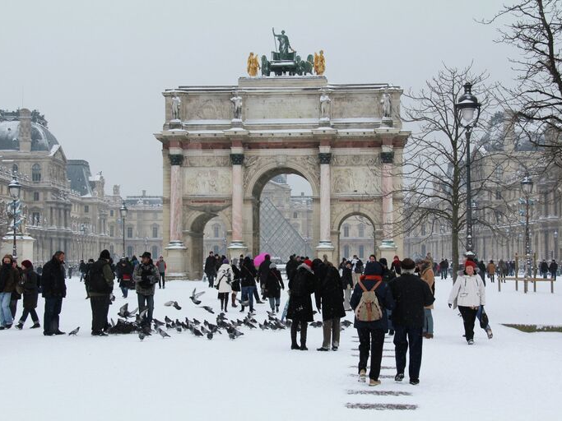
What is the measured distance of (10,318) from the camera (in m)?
19.0

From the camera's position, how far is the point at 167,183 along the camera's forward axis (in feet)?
157

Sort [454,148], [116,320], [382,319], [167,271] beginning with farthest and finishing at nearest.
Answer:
[167,271] → [454,148] → [116,320] → [382,319]

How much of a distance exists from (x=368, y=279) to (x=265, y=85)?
36624 mm

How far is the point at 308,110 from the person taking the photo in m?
46.8

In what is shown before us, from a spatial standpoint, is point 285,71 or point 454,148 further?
point 285,71

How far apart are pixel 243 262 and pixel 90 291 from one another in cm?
757

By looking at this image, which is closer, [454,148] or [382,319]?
[382,319]

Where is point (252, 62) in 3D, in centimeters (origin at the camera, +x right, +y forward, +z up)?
(-150, 4884, 773)

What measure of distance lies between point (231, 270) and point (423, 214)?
624 cm

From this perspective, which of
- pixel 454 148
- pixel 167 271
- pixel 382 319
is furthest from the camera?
pixel 167 271

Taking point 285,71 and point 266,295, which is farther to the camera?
point 285,71

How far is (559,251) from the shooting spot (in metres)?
78.3

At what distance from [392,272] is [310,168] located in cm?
2921

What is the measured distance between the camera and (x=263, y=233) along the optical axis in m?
77.7

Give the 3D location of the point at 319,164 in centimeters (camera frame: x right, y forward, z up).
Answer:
(191, 4641, 226)

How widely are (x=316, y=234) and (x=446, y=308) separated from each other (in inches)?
876

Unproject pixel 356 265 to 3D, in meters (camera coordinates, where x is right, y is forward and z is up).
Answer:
(2.42, 29.91, -1.75)

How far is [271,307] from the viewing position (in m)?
23.5

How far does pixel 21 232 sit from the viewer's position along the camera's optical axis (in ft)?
189

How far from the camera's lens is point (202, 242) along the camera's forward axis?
50410mm

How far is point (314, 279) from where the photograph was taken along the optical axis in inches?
603

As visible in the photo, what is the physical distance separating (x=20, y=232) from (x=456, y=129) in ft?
123
